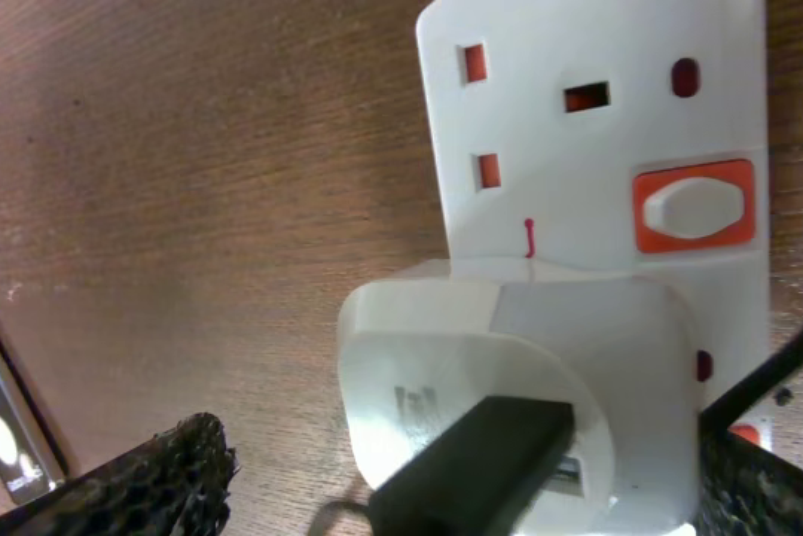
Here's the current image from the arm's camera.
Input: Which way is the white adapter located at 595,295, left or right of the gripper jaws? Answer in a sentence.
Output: Horizontally, the white adapter located at 595,295 is offset from the gripper to the right.
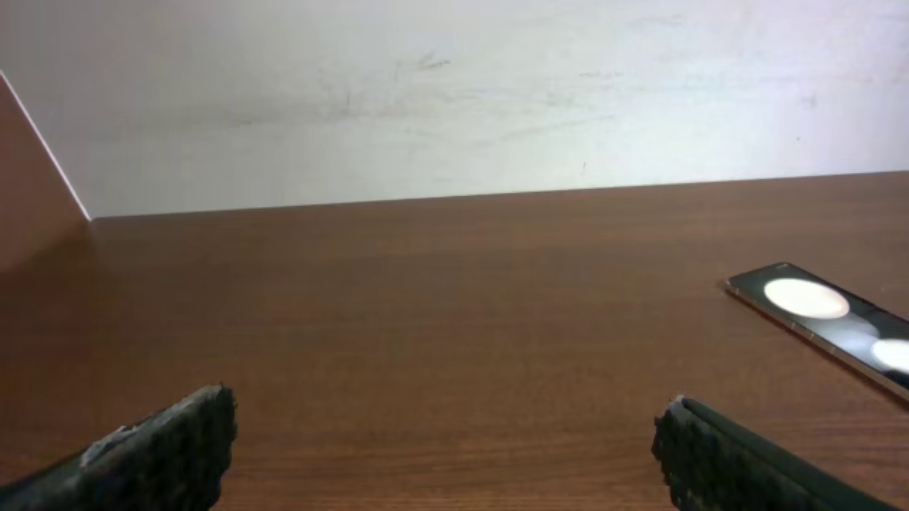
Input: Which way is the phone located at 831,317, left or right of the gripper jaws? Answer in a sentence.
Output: Horizontally, the phone located at 831,317 is offset from the gripper to the right.
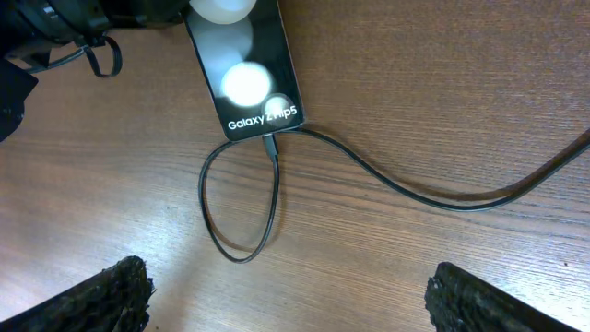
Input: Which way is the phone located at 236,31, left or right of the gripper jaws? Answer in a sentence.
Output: Horizontally, the phone located at 236,31 is offset from the gripper to the left.
